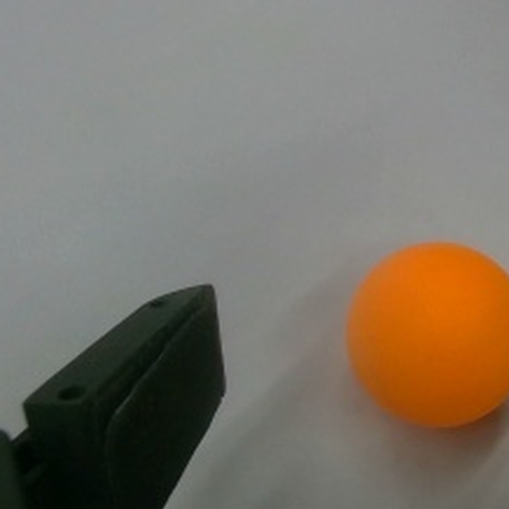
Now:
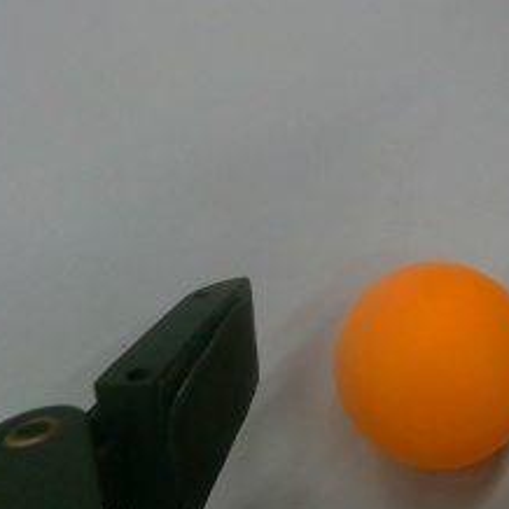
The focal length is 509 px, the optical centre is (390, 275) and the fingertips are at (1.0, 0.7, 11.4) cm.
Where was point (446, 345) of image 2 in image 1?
[448, 317]
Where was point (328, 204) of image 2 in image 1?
[331, 203]
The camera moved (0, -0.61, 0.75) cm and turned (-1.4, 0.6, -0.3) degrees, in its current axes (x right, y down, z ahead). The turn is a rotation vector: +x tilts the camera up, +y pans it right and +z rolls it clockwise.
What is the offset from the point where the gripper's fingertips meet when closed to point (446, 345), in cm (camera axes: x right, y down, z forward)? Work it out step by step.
In image 1: (448, 317)
Lens distortion: small
With the camera's turn undone = (448, 317) rotated by (1.4, -0.6, 0.3) degrees = (442, 305)
Parallax in y = 305 - 345 = -40 px
Pixels from centre = 305 - 275 = 30 px
Depth = (focal length · move down - pixels from centre · move ahead) / parallax = (509 · (-0.61) - 30 · 0.75) / (-40) = (-310.49 - 22.5) / (-40) = -332.99 / (-40) = 8.3 cm
Right of the camera = (x - centre x) · depth / focal length = (446 - 390) · 8.3 / 509 = 0.9 cm
Down from the camera = (y - centre y) · depth / focal length = (345 - 275) · 8.3 / 509 = 1.1 cm
From the fingertips = (right, down, depth) - fingertips = (0.9, 1.1, 8.3) - (1.0, 0.7, 11.4) = (-0.1, 0.4, -3.1) cm
Would closing now pinch that exact spot? maybe
